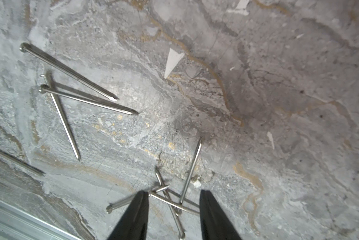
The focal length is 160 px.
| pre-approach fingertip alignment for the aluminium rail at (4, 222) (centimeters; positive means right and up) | -22.5, -12.8 |
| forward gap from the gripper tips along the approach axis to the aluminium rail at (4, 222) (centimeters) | 6.0 |
